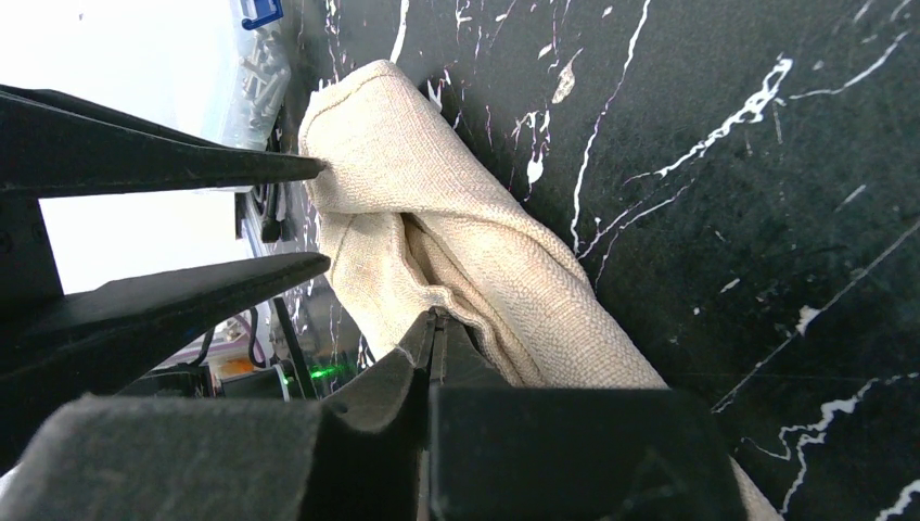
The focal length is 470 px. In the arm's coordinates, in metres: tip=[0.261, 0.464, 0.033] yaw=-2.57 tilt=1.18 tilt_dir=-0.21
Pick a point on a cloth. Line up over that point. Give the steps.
Cloth: at (432, 241)
Going straight down, the gripper lands at: (436, 320)
Gap right in the image ≈ -0.001 m
Gap up in the image ≈ 0.026 m
Image right, in the arm's axes = (cos(yaw), sin(yaw)) = (cos(-2.57), sin(-2.57)) = (-0.841, -0.541)
Image up, in the arm's axes = (-sin(yaw), cos(yaw)) = (0.541, -0.841)
Move = gap right · image right + gap up · image up = -0.001 · (-0.841, -0.541) + 0.026 · (0.541, -0.841) = (0.015, -0.021) m
Goal = tip + move = (0.261, 0.464) + (0.015, -0.021) = (0.276, 0.443) m
Distance to move = √(0.015² + (-0.021)²) = 0.026 m
Lined up before moving (within 0.02 m)? 0.026 ≥ 0.02, so no
